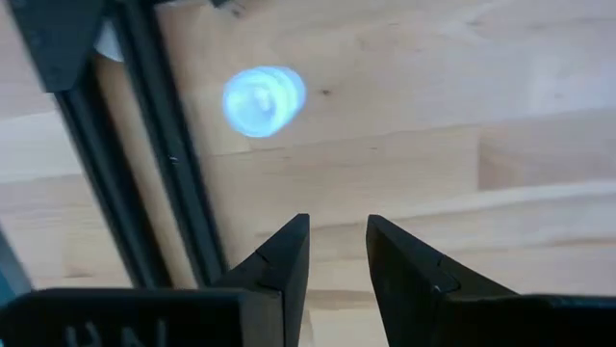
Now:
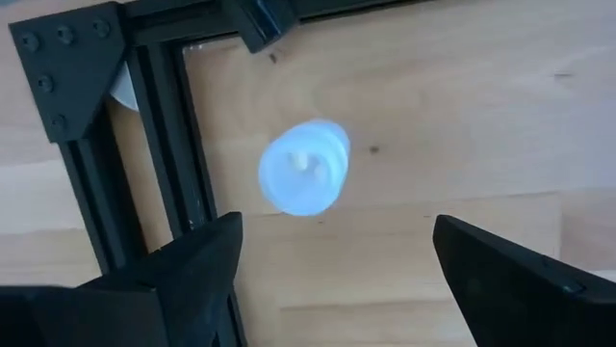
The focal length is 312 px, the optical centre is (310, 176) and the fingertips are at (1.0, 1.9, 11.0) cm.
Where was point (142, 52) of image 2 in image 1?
[121, 8]
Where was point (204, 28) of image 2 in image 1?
out of view
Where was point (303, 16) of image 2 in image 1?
out of view
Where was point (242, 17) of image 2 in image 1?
out of view
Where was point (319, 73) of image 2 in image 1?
[276, 25]
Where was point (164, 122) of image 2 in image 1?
[145, 72]
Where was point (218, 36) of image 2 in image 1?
out of view
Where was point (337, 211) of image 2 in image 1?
[299, 148]
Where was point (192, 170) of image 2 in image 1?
[174, 115]
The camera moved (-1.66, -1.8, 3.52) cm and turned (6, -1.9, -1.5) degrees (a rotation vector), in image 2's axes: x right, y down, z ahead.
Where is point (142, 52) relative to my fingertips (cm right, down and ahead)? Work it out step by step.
In image 1: (121, 8)
Lens distortion: small
With the camera's turn undone = (121, 8) rotated by (-6, 1.9, 1.5) degrees = (147, 46)
Shift in y = 46 − 52 = -6 px, too small to triangulate
Depth ≈ 15.6 cm
Right of the camera = (x − centre x) × depth / focal length = (142 − 310) × 15.6 / 312 = -8.4 cm
Down from the camera = (y − centre y) × depth / focal length = (52 − 176) × 15.6 / 312 = -6.2 cm
Offset = (right, down, depth) − fingertips = (-8.4, -6.2, 15.6) − (1.0, 1.9, 11.0) = (-9.4, -8.1, 4.6) cm
Between the fingers? no
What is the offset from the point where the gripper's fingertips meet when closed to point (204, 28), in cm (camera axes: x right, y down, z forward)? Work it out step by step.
In image 1: out of view, so can't triangulate
Depth ≈ 14.7 cm
Right of the camera = (x − centre x) × depth / focal length = (204 − 310) × 14.7 / 312 = -5.0 cm
Down from the camera = (y − centre y) × depth / focal length = (28 − 176) × 14.7 / 312 = -7.0 cm
Offset = (right, down, depth) − fingertips = (-5.0, -7.0, 14.7) − (1.0, 1.9, 11.0) = (-6.0, -8.9, 3.7) cm
Between the fingers? no
